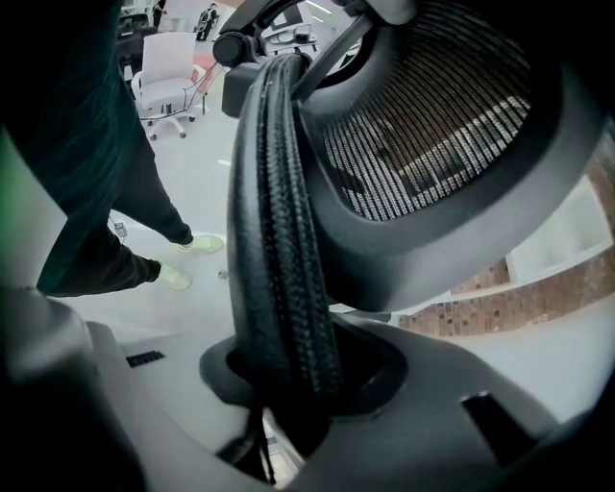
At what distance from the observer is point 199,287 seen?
79.6 cm

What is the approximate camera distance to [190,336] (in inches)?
25.35

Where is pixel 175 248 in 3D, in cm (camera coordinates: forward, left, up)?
(78.3, 90.8, -4.2)

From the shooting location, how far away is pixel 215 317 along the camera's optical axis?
2.594 feet

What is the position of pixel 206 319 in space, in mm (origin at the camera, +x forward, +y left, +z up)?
(747, 652, -494)

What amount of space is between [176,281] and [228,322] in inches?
17.16

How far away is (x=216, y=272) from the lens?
2.971 feet

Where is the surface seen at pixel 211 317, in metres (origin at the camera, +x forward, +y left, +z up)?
(0.775, 0.625, -0.490)

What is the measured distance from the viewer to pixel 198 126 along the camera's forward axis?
1085 mm

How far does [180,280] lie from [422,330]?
5.945 ft

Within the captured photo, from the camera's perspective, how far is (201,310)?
29.48 inches

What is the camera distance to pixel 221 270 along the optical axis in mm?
937

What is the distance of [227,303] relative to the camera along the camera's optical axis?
879 millimetres

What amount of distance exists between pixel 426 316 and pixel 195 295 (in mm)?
1690

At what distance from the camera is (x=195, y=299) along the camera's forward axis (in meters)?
0.753
